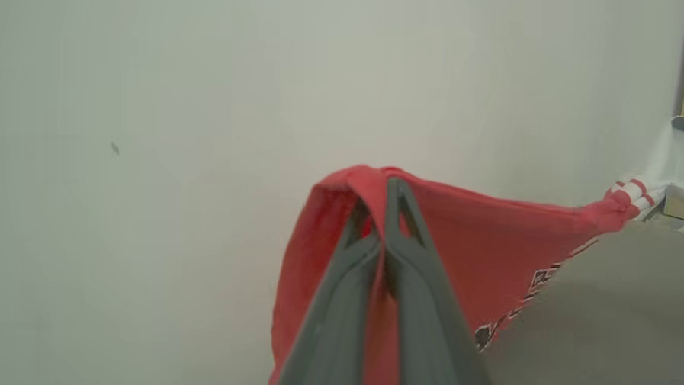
Is the point at <528, 76> located more distant from the camera compared to the point at <431, 0>? Return a boolean.
true
How far into the scene is the point at <185, 264>, counting from the camera in mm? Number only.
337
Between the point at <116, 376> and the point at <123, 140>, how far is it in mm? Number only.
197
I need to know: is the point at <116, 376> nearer the camera than the point at <565, 171> is? Return a boolean.
true
Please tell me the depth of the point at <123, 140> as seen from the camera. I need it in mm. Number only.
298
What distance is the point at <589, 103> from the camera at in mm? Number only.
721
What's the as-the-crow-flies distance from the point at <528, 76> to the point at <589, 103> in mm? Number only.
262
